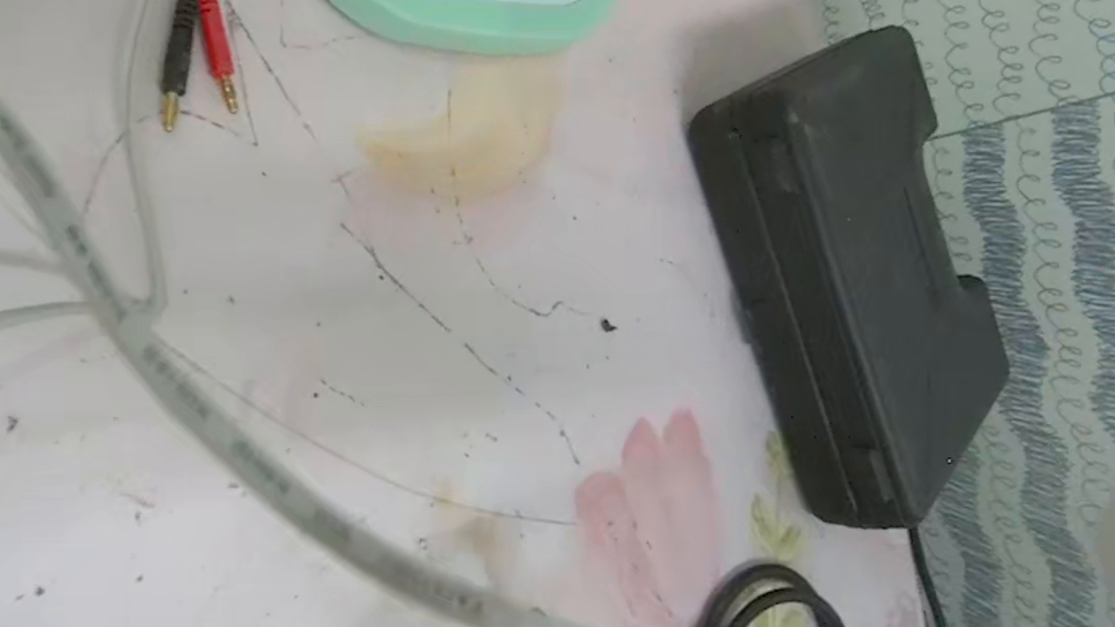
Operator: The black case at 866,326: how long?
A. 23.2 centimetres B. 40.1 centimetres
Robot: A
